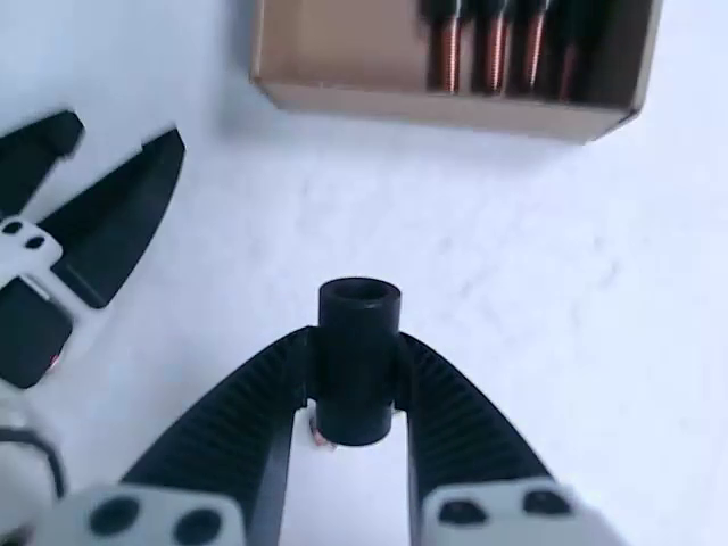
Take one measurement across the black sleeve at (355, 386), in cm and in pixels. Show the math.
Actual span: about 4.5 cm
Opposite edges: (347, 446), (371, 278)
Span in pixels = sqrt((371 - 347)^2 + (446 - 278)^2) = 170 px
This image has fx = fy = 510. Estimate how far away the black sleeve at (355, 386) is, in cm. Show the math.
Distance = focal length * actual span / span in pixels = 510 * 4.5 / 170 = 13.5 cm
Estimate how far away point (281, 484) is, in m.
0.097
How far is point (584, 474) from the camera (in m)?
0.258
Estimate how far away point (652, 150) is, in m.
0.237
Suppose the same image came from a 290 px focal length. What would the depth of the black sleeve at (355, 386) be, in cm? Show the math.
Distance = focal length * actual span / span in pixels = 290 * 4.5 / 170 = 7.7 cm
